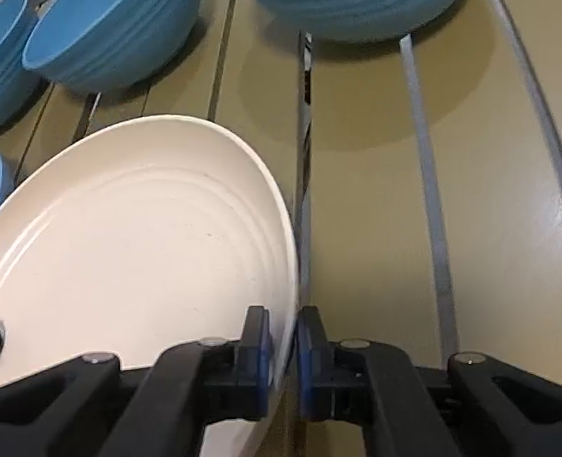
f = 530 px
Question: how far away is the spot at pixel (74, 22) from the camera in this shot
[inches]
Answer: About 14.8 inches.

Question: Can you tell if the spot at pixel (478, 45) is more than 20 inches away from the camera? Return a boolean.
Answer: False

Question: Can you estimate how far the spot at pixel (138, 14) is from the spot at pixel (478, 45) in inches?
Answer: About 7.6 inches.

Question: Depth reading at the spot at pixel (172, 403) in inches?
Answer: About 2.9 inches.

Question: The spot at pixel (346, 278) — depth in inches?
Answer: About 8.5 inches.

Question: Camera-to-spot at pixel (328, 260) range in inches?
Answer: About 8.8 inches.

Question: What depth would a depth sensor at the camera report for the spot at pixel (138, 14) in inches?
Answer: About 11.2 inches.

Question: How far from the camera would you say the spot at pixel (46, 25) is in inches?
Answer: About 14.3 inches.

